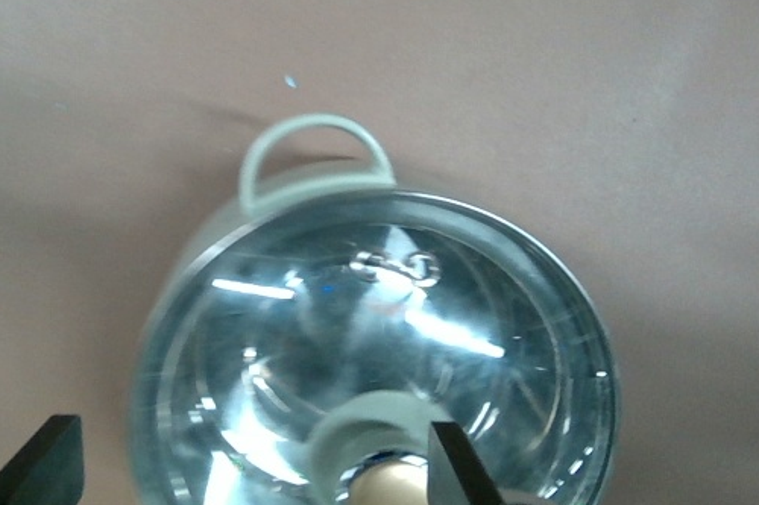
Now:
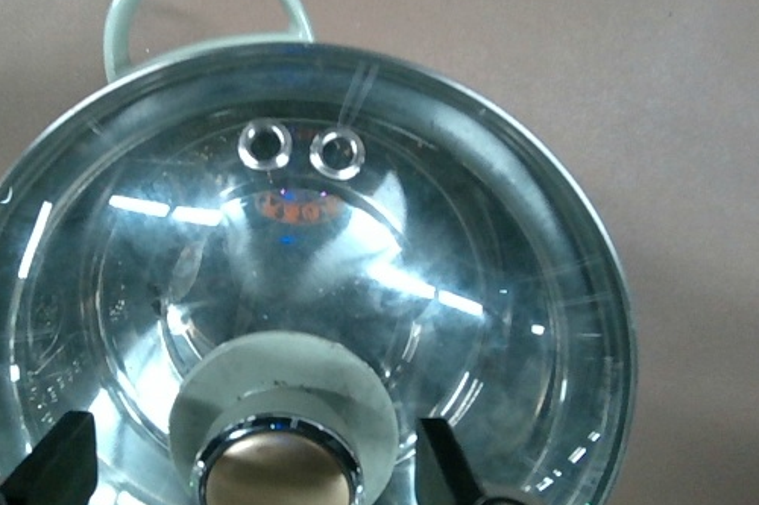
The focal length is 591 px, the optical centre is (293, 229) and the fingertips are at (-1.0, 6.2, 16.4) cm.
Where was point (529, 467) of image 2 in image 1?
[541, 479]
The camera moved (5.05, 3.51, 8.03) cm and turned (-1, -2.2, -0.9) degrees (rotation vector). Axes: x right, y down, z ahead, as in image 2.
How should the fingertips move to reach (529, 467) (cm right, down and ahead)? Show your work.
Same point in image 1: (541, 479)
Lens distortion: small, but the point shifts too little to triangulate reliably
Depth ~ 20.5 cm
Right of the camera ~ 8.3 cm
Down from the camera ~ 8.4 cm
Offset = (right, down, depth) - fingertips = (8.3, 8.4, 20.5) - (-1.0, 6.2, 16.4) = (9.3, 2.2, 4.1) cm
Between the fingers? no
